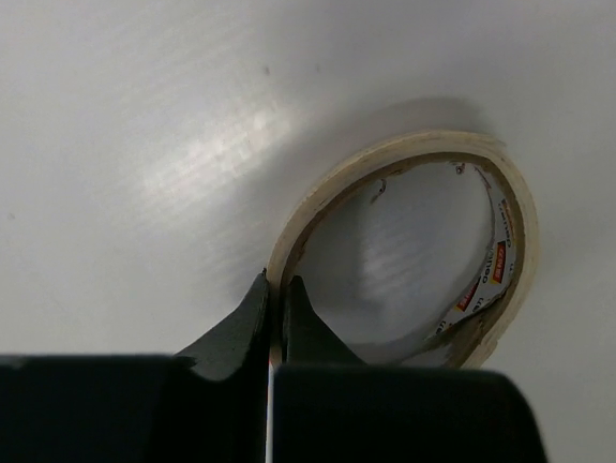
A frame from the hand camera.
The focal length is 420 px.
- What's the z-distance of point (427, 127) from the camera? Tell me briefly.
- Close to 13.0 cm.
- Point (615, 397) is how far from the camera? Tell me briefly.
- 15.8 cm.
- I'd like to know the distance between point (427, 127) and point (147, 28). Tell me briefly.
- It comes to 9.0 cm.
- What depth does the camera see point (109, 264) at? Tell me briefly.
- I'd estimate 14.7 cm.
